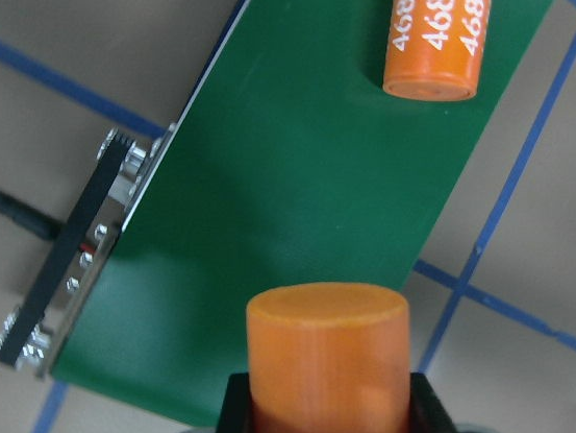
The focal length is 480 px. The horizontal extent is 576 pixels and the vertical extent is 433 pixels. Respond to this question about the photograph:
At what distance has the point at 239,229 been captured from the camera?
0.791ft

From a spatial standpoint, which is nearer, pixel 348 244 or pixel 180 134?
pixel 180 134

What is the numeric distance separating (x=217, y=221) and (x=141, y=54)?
0.397 ft

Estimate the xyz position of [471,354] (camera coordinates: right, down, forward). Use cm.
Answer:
(14.7, 11.0, 38.5)

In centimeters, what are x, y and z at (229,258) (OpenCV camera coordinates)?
(-2.9, 2.1, 24.1)

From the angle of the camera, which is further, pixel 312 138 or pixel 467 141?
pixel 467 141

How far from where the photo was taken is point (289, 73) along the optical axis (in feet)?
0.78

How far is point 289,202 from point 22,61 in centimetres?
16.9

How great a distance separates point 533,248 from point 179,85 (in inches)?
11.84

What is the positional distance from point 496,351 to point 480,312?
0.126ft

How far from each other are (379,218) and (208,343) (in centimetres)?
11.1

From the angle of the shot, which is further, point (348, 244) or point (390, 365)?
point (348, 244)

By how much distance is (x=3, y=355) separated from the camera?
0.731 ft

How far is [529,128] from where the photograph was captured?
37.5 cm

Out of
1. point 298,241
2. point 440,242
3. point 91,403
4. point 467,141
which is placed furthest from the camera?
point 440,242

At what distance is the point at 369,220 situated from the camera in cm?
26.0

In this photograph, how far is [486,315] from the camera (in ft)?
1.26

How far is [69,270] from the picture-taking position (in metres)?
0.23

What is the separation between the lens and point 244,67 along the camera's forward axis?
0.23m

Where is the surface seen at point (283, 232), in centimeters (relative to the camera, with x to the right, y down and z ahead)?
(-0.2, 0.8, 24.7)

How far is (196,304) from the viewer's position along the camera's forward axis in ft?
0.79

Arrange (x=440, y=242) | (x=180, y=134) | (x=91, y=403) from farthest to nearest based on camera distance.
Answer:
(x=440, y=242) > (x=91, y=403) > (x=180, y=134)
